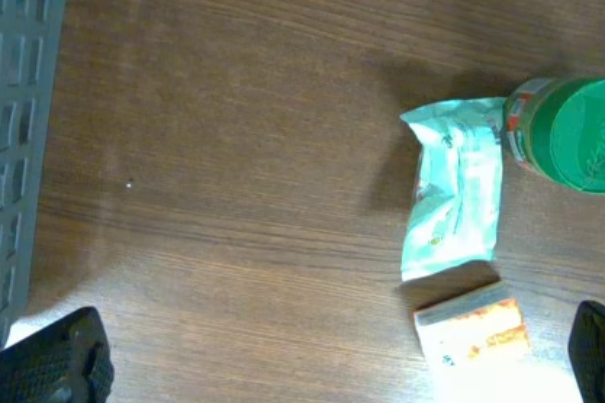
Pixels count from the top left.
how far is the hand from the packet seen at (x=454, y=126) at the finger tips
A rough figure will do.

22 cm

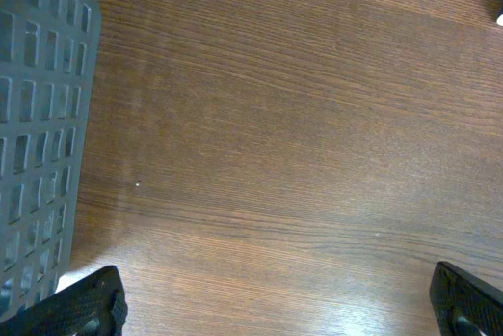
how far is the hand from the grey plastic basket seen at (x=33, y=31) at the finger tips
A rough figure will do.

24 cm

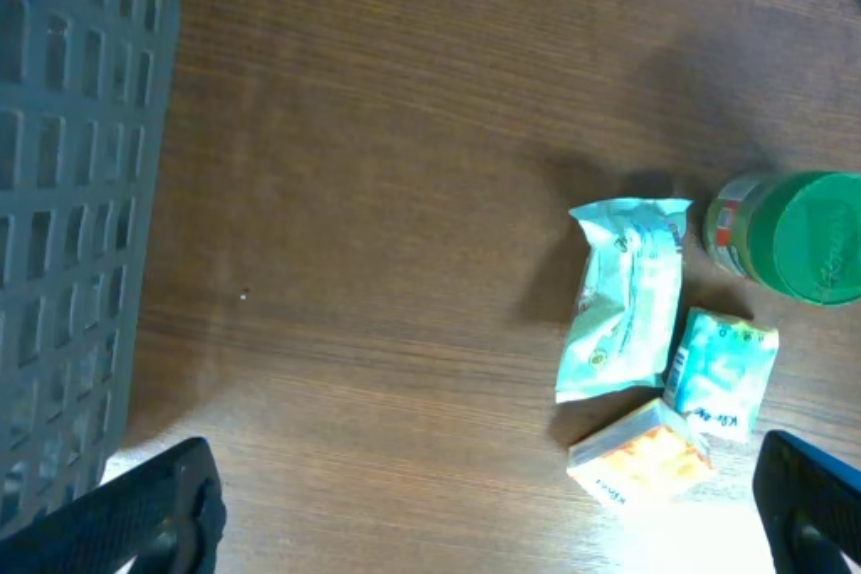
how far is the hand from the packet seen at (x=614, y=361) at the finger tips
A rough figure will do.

23 cm

